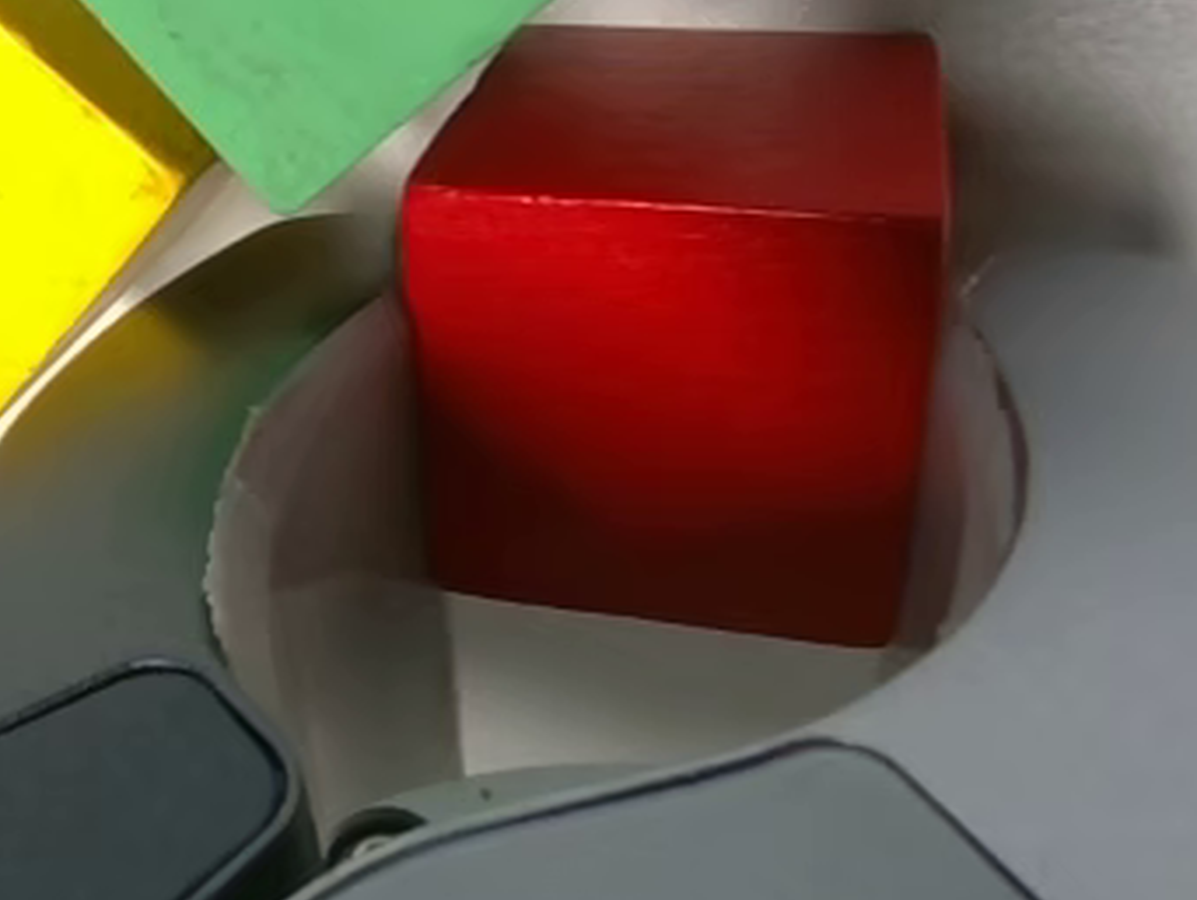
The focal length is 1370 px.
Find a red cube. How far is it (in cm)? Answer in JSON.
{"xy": [684, 232], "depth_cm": 10.2}
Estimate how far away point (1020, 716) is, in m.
0.063
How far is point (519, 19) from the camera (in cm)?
9.7
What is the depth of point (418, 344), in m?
0.113
